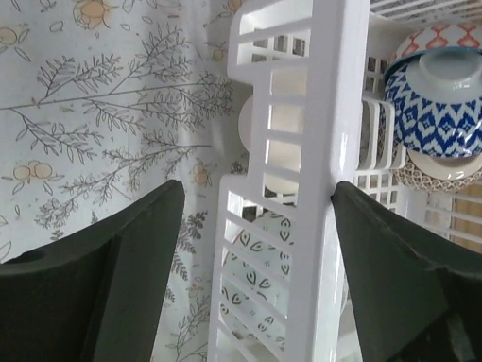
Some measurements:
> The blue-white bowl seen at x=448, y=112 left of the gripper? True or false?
False.
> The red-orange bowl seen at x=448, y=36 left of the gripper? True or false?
False.
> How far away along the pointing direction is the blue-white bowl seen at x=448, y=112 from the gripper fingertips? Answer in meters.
Roughly 0.129 meters ahead of the tips.
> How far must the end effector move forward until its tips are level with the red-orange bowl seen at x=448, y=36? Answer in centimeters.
18.0 centimeters forward.
